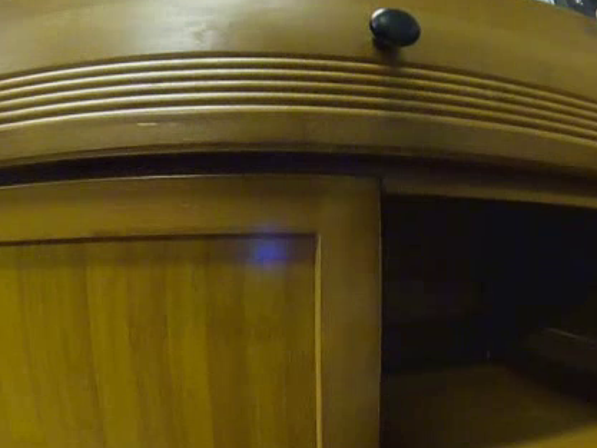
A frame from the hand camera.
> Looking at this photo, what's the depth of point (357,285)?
22.9 cm
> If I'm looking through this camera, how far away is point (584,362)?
36.8 cm
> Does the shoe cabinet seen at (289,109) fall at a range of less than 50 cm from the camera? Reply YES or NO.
YES
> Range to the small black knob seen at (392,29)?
21.9 cm
